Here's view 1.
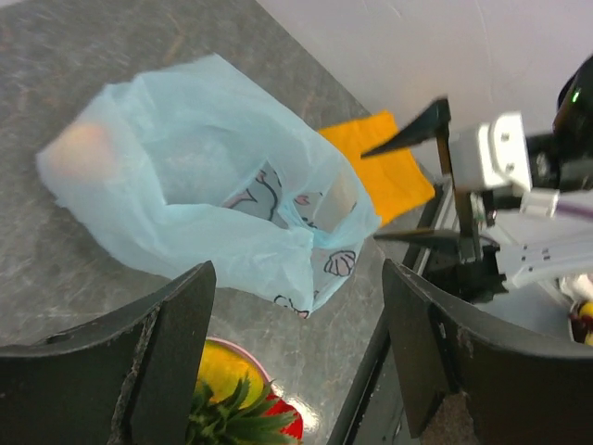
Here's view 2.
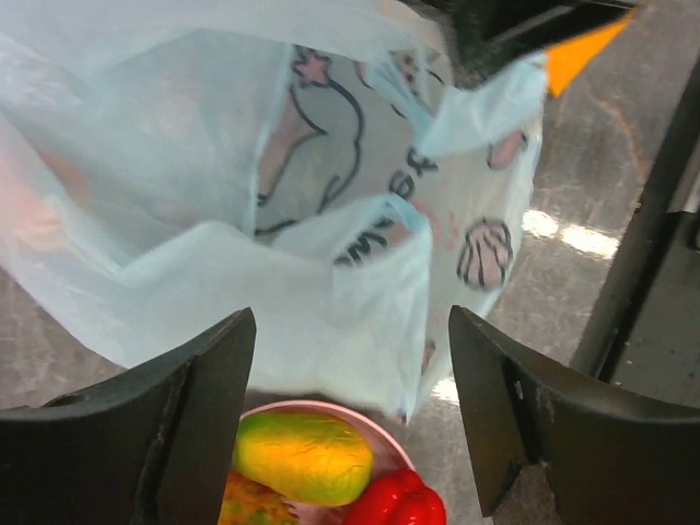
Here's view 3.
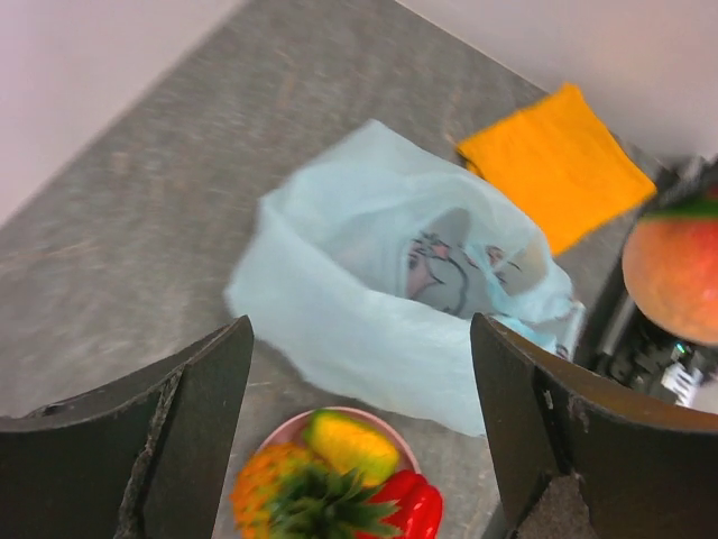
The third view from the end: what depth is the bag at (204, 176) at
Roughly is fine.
around 50 centimetres
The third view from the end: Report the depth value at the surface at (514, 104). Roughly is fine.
around 69 centimetres
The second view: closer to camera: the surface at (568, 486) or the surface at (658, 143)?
the surface at (568, 486)
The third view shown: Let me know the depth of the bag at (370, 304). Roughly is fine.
around 42 centimetres
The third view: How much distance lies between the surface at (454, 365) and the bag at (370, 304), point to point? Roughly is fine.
around 11 centimetres
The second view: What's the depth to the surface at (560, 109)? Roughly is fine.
around 34 centimetres
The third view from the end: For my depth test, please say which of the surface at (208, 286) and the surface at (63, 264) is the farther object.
the surface at (63, 264)
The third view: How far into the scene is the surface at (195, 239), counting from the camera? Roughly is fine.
around 57 centimetres
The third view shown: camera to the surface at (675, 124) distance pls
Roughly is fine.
around 67 centimetres
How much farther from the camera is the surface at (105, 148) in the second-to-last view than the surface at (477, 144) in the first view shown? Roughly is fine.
9 centimetres
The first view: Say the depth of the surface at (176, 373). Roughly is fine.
around 10 centimetres
